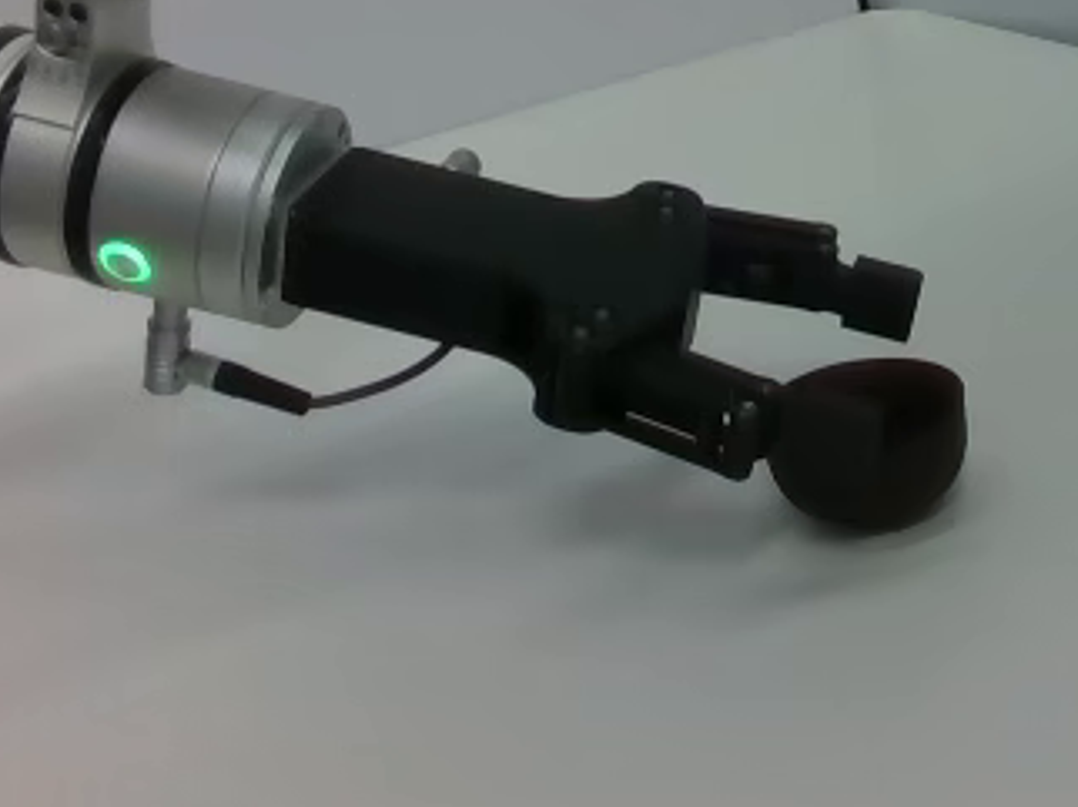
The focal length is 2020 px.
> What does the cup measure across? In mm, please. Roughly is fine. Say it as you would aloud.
Forty-eight millimetres.
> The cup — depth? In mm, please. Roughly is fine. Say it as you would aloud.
Four hundred seventy-four millimetres.
